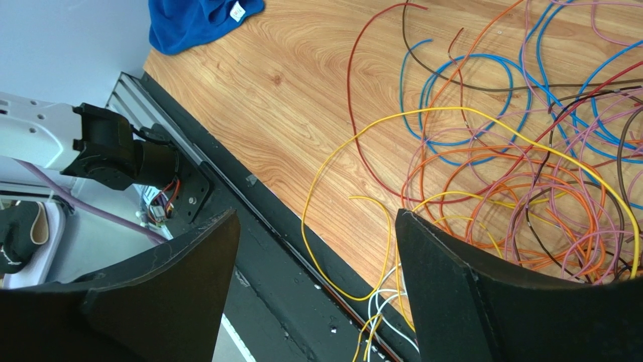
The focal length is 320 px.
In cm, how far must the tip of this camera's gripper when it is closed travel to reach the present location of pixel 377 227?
17.5

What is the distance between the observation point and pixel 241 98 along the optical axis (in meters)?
0.450

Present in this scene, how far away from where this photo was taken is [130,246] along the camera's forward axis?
1.773 ft

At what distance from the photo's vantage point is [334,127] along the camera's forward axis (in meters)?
0.357

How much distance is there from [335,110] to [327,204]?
0.342ft

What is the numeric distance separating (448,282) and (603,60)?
256 mm

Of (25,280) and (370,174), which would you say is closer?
(370,174)

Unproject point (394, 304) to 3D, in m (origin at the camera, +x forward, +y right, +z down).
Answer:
(0.291, 0.070, 0.112)

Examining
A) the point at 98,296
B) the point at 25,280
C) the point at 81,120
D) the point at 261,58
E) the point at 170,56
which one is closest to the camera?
the point at 98,296

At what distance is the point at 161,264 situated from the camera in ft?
0.274

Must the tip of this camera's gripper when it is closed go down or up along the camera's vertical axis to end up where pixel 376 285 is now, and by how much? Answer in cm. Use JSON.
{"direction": "down", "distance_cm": 8.2}

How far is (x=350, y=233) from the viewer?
326mm

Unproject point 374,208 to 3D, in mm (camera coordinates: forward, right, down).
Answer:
(316, 56, 28)

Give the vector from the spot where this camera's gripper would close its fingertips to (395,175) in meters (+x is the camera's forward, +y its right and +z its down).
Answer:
(0.160, 0.075, -0.021)

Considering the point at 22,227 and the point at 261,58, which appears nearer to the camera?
the point at 261,58

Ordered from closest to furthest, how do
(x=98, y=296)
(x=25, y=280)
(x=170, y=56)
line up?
(x=98, y=296) → (x=170, y=56) → (x=25, y=280)

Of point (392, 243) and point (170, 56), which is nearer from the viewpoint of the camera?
point (392, 243)

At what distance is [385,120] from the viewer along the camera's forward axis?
0.325 meters

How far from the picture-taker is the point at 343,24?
0.372m

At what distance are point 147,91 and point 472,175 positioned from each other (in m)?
0.609

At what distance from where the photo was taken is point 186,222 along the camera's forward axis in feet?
1.504

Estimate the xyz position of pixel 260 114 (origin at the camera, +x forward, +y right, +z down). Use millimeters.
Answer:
(424, -74, -86)

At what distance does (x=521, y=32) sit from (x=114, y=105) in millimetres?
704

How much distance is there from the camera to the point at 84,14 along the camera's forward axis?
57.4 cm

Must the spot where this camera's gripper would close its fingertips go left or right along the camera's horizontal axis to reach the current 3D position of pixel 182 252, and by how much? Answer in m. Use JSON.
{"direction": "left", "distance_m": 0.038}

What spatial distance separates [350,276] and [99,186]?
1.884 feet

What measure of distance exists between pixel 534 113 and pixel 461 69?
0.240ft
